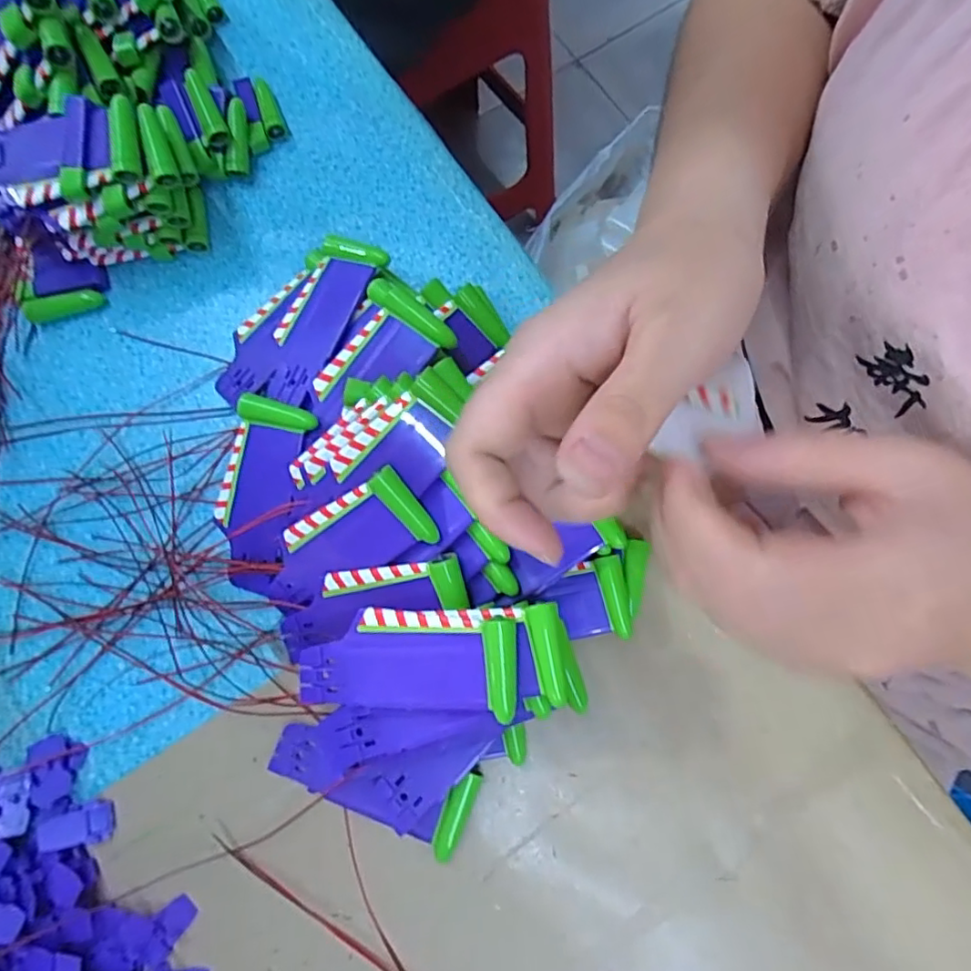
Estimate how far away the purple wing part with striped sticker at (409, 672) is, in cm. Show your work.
Edge pixels: (300, 658), (518, 667)
Actual size ≈ 8.6 cm
Size in pixels = √((518 − 300)² + (667 − 658)²) = 218 px
Focal length ≈ 600 px
Depth = focal length × actual size / size in pixels = 600 × 8.6 / 218 = 23.7 cm
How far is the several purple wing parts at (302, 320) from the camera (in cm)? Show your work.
Edge pixels: (339, 236), (232, 406)
Actual size ≈ 10.1 cm
Size in pixels = √((339 − 232)² + (406 − 236)²) = 201 px
Depth = focal length × actual size / size in pixels = 600 × 10.1 / 201 = 30.1 cm
